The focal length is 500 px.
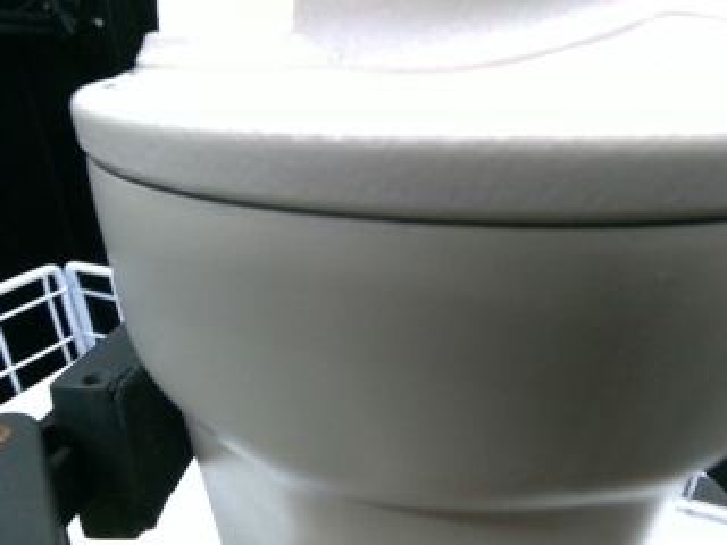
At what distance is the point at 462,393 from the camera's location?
4.7 centimetres

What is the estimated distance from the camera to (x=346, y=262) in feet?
0.143

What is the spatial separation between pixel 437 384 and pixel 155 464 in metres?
0.052

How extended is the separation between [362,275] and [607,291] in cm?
2.1

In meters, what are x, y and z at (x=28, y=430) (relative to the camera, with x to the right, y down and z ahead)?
(-0.045, 0.021, 0.068)

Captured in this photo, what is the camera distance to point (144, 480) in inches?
2.94

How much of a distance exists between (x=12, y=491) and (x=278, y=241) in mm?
46

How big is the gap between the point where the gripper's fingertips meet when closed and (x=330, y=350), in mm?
66

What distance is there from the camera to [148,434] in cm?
7.5

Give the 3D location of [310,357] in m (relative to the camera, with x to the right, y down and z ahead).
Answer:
(-0.005, 0.008, 0.049)

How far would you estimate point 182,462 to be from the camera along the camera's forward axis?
0.083 metres

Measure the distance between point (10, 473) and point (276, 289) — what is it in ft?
0.144

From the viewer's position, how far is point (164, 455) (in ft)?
0.259

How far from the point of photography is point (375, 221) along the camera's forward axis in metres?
0.042

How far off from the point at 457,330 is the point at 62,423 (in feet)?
0.198

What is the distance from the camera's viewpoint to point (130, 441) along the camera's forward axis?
0.237ft

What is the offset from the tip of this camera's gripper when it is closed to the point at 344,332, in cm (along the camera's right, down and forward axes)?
(-1.7, -0.1, -6.5)

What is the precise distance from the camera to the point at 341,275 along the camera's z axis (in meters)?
0.044

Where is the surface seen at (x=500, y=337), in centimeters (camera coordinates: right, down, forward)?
(1.2, 0.6, 4.4)

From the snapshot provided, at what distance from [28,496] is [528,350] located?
5.8 centimetres
